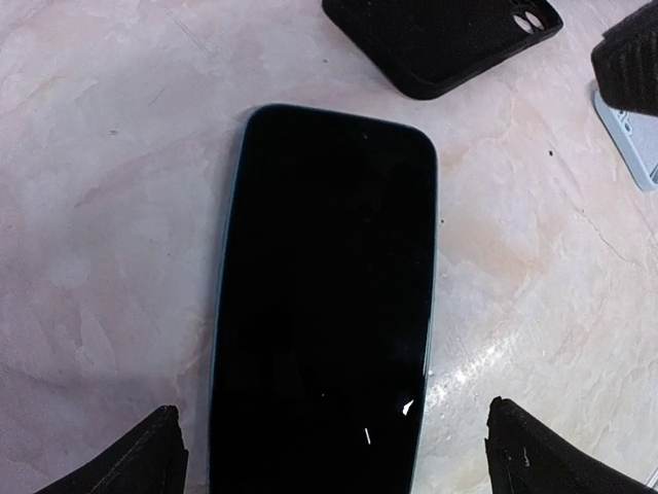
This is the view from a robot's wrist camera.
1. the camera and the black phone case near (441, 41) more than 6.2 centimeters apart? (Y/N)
Y
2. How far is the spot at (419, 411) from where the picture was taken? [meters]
0.115 meters, roughly.
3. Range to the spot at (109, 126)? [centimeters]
I'd say 11.7 centimeters.
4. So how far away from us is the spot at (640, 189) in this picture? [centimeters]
17.3 centimeters or so.
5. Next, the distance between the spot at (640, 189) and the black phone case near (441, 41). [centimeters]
Around 16.1 centimeters.
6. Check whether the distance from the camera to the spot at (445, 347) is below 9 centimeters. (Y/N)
N
